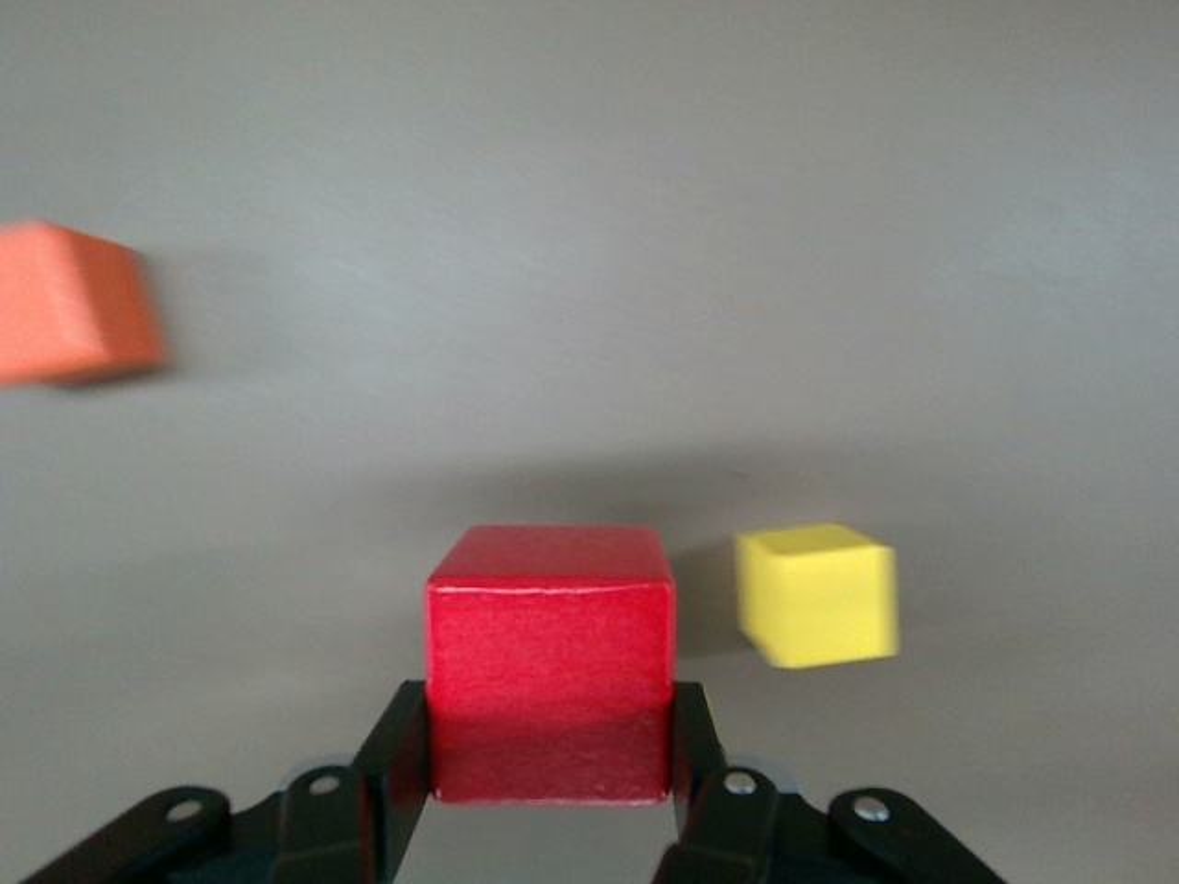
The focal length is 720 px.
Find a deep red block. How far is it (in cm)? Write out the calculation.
Pixel: (551, 643)
Endpoints: (426, 664), (673, 664)
Apparent span = 673 - 426 = 247 px
True span: about 4.8 cm
Distance = focal length * true span / apparent span = 720 * 4.8 / 247 = 14.0 cm
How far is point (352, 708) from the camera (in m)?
0.324
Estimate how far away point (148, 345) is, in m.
0.287
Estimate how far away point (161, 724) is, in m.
0.315
